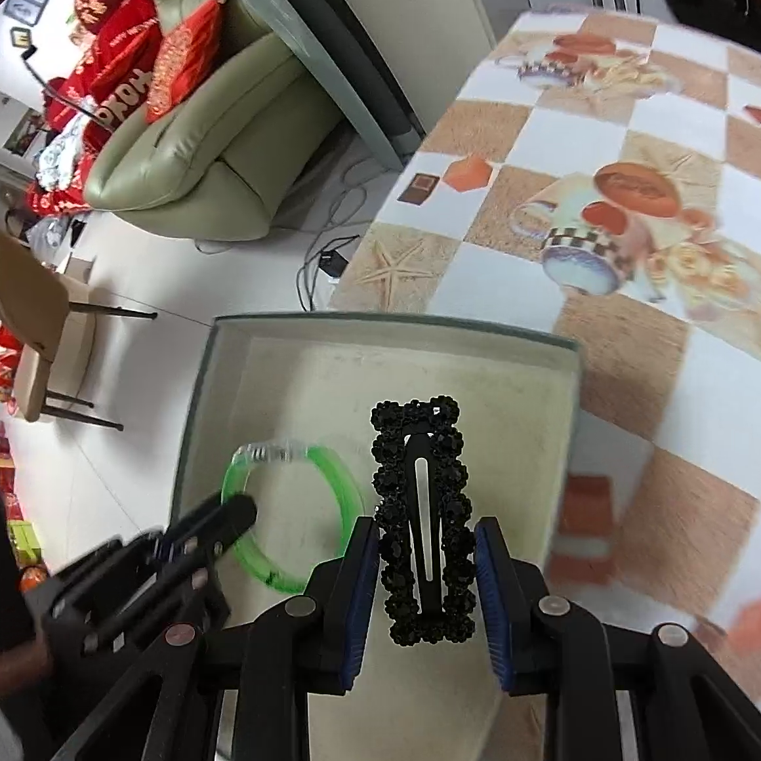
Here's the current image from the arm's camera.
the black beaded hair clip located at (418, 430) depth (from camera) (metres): 0.122
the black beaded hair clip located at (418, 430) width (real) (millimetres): 27
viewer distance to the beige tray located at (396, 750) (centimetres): 17.5
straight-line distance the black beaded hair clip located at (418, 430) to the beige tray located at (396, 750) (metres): 0.189
